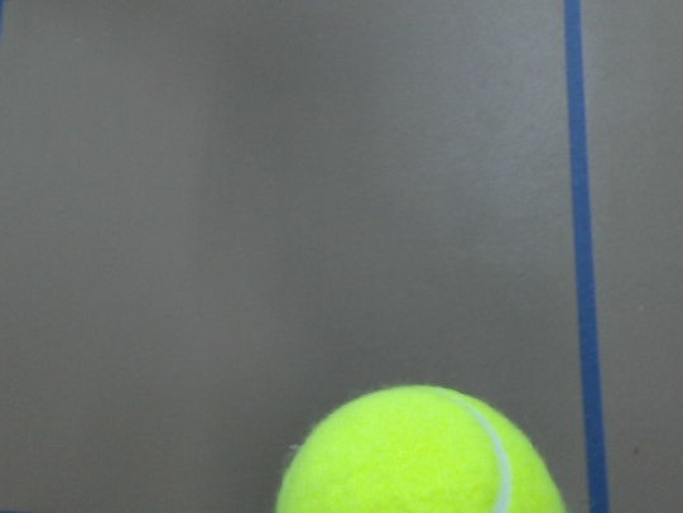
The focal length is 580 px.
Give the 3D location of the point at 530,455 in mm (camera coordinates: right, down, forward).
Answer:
(43, 45, 132)

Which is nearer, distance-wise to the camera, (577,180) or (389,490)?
(389,490)

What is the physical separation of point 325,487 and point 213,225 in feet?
0.846

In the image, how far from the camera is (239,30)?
0.399 meters

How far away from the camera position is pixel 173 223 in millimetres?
372

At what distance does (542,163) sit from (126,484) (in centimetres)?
30.6

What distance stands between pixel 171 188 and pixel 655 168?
0.977ft

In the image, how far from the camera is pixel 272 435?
333mm

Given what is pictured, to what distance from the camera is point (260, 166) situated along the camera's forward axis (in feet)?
1.222

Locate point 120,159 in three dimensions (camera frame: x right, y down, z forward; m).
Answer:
(-0.145, -0.064, 0.388)

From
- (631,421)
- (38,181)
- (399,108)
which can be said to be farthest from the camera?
(38,181)

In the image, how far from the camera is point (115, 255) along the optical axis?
372 mm

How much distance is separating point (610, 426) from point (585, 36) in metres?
0.237

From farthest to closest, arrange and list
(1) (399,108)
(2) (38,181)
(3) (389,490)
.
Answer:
(2) (38,181) → (1) (399,108) → (3) (389,490)

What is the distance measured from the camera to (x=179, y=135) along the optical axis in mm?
385

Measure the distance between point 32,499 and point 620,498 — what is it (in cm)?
32.7

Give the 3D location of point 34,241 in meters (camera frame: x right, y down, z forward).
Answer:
(-0.197, -0.009, 0.383)

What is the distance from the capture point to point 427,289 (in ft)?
1.111

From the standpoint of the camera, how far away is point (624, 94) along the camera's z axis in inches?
13.72

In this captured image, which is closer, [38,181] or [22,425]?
[22,425]

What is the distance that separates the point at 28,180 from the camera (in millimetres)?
394

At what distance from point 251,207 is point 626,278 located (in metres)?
0.226

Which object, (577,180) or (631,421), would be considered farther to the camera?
(577,180)
